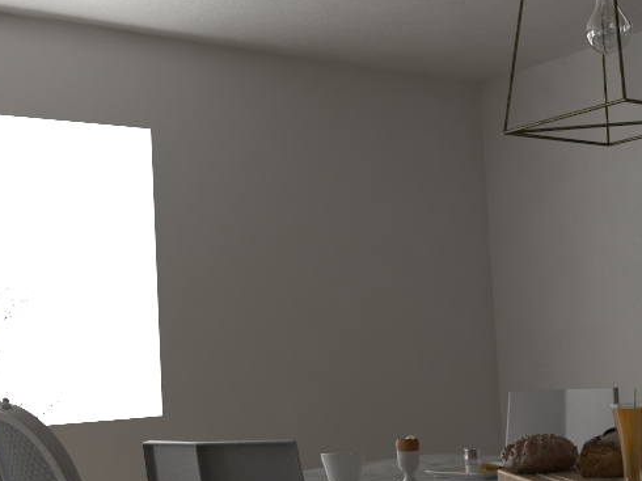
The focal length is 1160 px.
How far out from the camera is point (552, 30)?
544 cm

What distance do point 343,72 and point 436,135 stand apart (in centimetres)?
66

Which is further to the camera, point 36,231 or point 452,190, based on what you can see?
point 452,190

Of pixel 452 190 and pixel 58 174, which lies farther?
pixel 452 190

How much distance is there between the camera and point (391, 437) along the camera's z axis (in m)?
5.80

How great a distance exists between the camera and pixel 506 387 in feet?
20.4

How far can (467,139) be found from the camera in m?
6.34

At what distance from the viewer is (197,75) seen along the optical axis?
17.8ft

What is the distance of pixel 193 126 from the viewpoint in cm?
537

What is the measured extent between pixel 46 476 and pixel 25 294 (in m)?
3.27

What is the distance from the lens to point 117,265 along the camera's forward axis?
18.1 feet

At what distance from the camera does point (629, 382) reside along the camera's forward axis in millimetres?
5506

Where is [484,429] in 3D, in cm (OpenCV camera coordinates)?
(87, 101, 616)

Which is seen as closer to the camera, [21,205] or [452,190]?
[21,205]

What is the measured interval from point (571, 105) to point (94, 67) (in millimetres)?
2359

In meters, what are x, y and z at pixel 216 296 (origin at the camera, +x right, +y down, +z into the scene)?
(-0.47, 0.26, 5.34)

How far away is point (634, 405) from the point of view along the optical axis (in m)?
1.97

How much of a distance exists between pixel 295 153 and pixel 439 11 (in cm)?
105

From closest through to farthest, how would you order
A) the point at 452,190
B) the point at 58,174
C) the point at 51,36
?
the point at 51,36
the point at 58,174
the point at 452,190

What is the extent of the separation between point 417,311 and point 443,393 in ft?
1.50

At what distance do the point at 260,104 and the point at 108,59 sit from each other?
0.77 meters

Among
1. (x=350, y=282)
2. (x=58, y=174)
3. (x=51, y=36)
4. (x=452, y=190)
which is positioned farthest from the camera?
(x=452, y=190)

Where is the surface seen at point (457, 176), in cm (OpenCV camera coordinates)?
(74, -35, 627)
